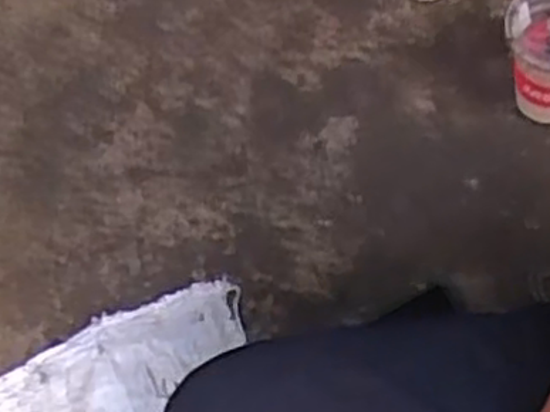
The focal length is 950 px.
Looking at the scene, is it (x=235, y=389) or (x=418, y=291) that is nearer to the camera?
(x=235, y=389)

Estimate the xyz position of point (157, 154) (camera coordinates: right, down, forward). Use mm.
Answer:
(-109, -48, 902)

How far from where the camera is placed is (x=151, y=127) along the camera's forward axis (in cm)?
91.6

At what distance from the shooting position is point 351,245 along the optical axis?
0.823 metres

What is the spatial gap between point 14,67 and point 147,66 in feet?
0.416

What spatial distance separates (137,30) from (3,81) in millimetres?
137

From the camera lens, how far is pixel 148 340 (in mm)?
795

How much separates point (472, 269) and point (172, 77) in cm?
34.6

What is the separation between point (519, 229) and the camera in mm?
822

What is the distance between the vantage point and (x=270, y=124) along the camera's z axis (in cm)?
89.4

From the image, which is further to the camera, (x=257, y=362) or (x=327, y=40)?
(x=327, y=40)

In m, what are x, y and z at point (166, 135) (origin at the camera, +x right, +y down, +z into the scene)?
(-0.101, -0.066, 0.909)

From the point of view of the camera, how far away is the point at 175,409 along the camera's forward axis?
544 millimetres

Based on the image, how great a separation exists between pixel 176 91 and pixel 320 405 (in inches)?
18.74

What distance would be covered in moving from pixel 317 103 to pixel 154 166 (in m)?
0.165

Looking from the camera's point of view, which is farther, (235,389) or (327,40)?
(327,40)

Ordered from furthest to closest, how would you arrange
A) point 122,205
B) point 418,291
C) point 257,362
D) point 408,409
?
point 122,205 → point 418,291 → point 257,362 → point 408,409

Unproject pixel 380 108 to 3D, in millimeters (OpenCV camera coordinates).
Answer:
(101, -93, 904)

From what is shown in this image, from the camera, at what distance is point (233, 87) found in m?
0.917

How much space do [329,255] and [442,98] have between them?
201mm

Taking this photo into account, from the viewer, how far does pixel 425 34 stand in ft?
3.101

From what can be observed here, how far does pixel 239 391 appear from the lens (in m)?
0.539

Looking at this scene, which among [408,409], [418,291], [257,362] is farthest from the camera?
[418,291]
